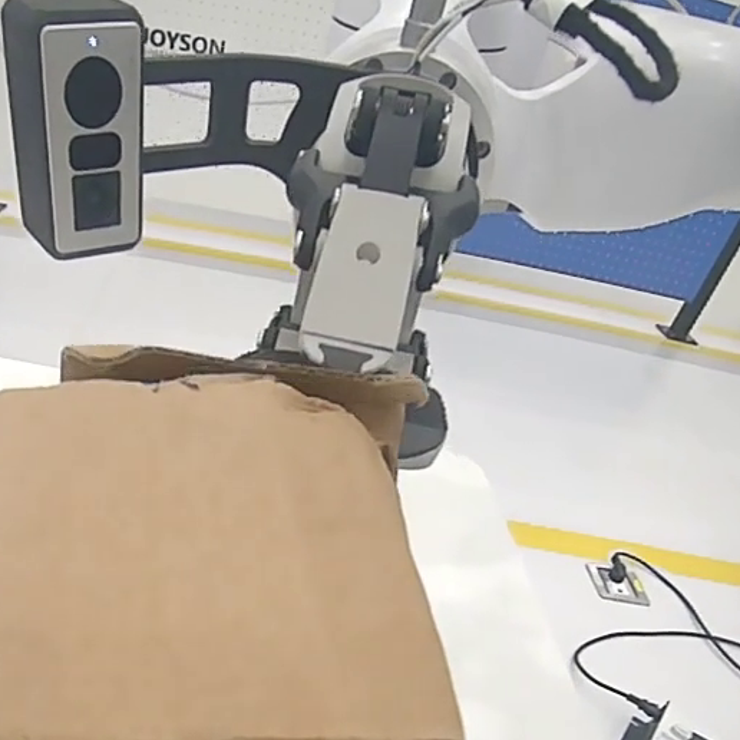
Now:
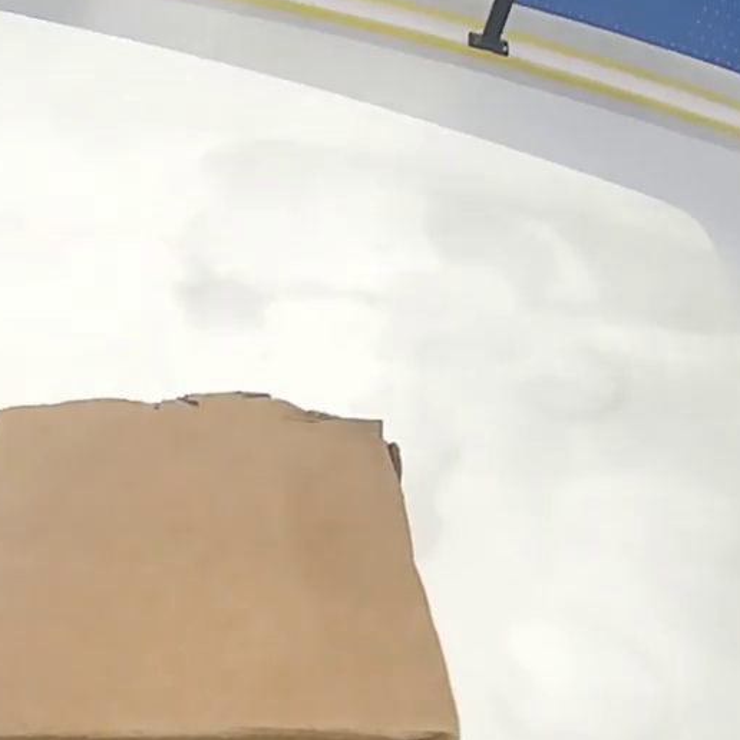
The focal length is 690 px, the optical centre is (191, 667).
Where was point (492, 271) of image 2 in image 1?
hidden
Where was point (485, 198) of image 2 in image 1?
hidden
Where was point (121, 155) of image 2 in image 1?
hidden
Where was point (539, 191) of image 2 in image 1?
hidden
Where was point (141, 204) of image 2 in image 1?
hidden
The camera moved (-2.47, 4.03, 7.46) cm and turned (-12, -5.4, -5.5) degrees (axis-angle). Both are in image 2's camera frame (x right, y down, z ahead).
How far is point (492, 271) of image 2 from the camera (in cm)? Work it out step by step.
In image 1: hidden, so can't triangulate
Depth by eye ≈ 36.5 cm
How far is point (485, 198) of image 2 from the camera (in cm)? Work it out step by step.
In image 1: hidden, so can't triangulate
Depth by eye ≈ 40.7 cm
